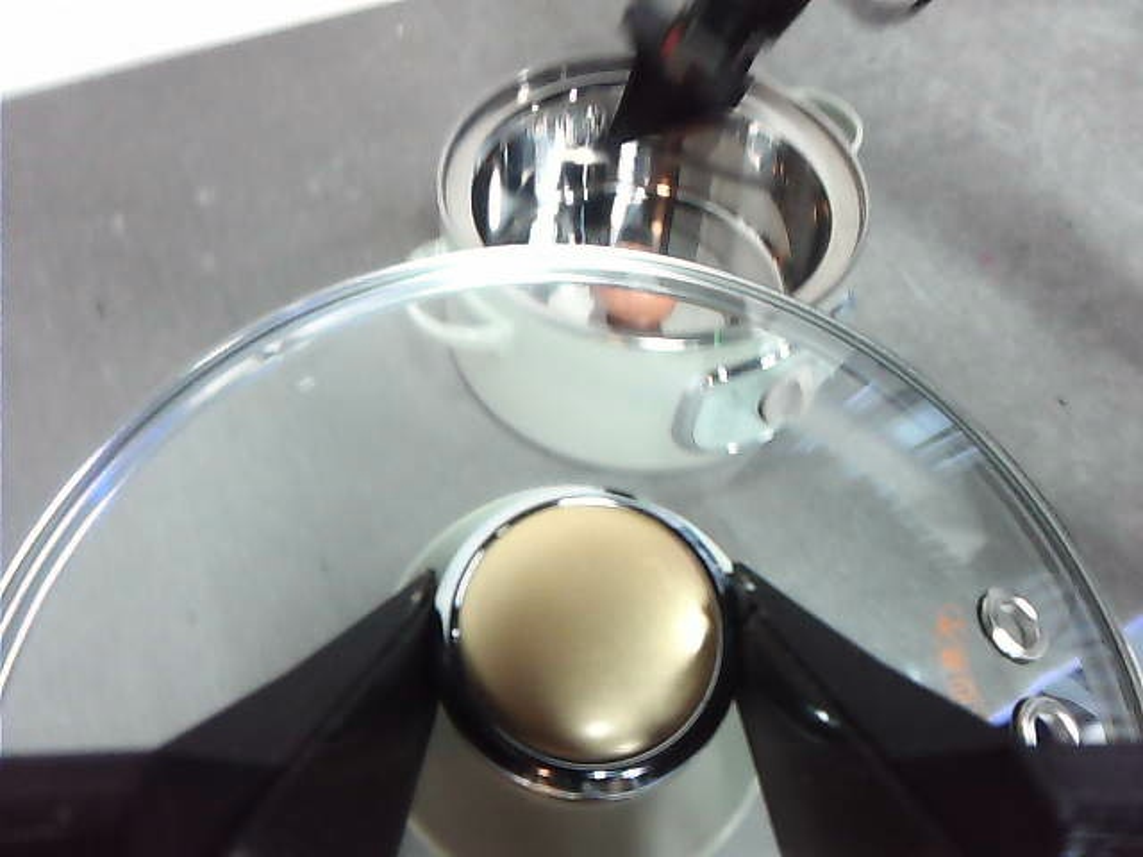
> Someone sees this photo directly on a screen. Which half, left or right, should they look at to find the lid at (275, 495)? Answer in JSON.
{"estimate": "left"}
> Which image half, right or left, should the arm drop a lid in so it is on the other side from the lid? Answer in JSON.
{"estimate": "right"}
> Which of the round knob or the lid could the wrist camera touch with a longer straight move? Answer in JSON.
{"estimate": "the lid"}
